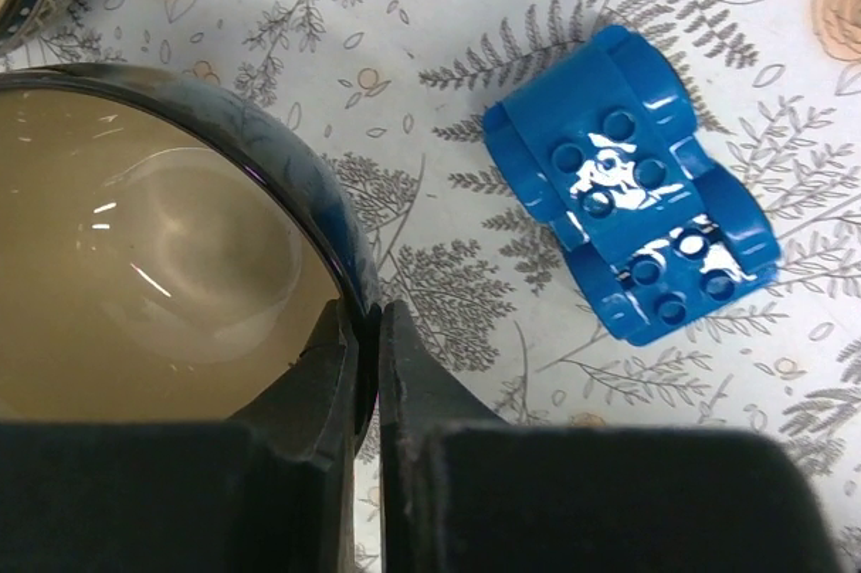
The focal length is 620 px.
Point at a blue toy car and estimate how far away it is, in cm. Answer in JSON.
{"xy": [657, 221], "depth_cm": 17.9}
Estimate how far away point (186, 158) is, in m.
0.172
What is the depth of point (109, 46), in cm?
24.1
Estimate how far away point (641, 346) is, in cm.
22.4
